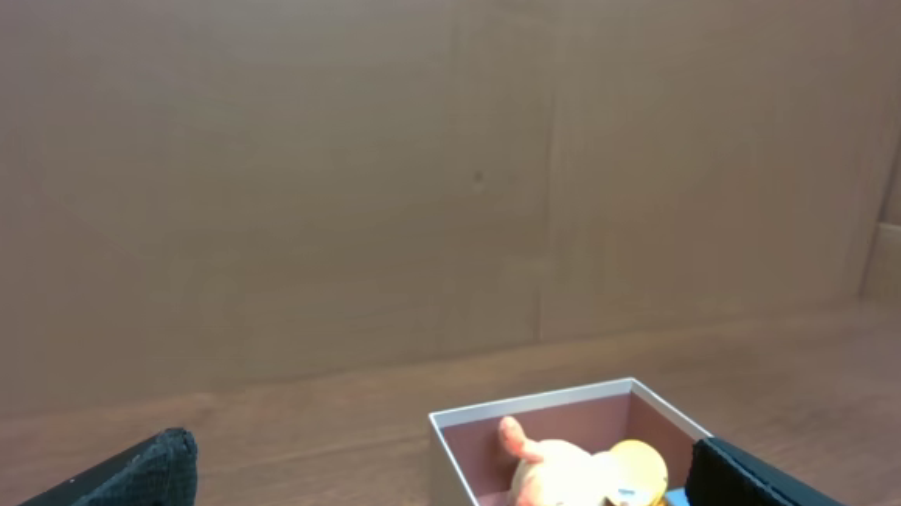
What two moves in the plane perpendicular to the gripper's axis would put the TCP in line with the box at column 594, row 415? Right by 13.1 cm, down by 23.4 cm.
